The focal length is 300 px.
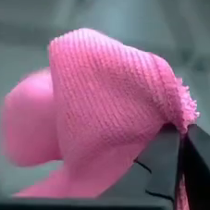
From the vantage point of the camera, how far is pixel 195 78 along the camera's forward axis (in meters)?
2.043

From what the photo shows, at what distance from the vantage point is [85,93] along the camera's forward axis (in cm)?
11.7

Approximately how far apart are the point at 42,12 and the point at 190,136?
79.62 inches

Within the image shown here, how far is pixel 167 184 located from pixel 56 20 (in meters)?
2.004

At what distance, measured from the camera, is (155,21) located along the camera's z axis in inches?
91.14

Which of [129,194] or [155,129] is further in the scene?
[155,129]

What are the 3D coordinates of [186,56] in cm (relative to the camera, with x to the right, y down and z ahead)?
(61.1, -36.7, 217.2)

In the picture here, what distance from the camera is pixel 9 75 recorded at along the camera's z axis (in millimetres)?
1613

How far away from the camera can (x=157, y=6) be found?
2468mm

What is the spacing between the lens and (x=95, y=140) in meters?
0.118

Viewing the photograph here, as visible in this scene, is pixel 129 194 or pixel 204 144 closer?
pixel 129 194

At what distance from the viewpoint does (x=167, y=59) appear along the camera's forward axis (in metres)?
2.077

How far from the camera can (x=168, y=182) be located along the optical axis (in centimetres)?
6.4

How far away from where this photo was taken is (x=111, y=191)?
0.062 metres

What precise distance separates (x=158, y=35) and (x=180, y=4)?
0.621 meters

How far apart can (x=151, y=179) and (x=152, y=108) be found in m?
0.044

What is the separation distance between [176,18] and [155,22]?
0.260m

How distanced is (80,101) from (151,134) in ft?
0.099

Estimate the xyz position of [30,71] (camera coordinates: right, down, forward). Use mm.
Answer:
(-388, -179, 1667)

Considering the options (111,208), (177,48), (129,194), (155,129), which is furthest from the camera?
(177,48)

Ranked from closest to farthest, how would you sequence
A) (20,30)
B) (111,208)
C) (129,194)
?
(111,208), (129,194), (20,30)

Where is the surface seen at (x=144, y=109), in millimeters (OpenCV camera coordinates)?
(15, 2, 108)

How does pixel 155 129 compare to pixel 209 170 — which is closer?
pixel 209 170
